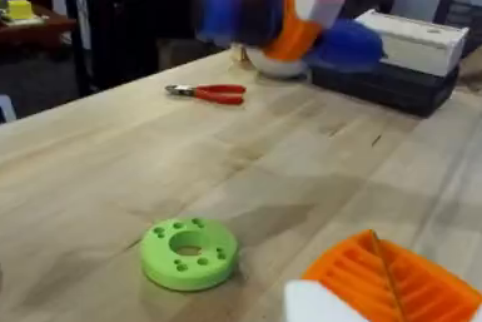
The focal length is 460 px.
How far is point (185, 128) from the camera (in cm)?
66.1
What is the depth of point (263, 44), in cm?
34.3
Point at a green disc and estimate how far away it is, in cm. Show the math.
Location: (189, 247)
Endpoints: (142, 254), (235, 254)
Size in pixels = 235 - 142 = 93 px
True size ~ 8.3 cm
Distance from the camera = focal length * true size / size in pixels = 460 * 8.3 / 93 = 41.1 cm
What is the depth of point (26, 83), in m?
3.276
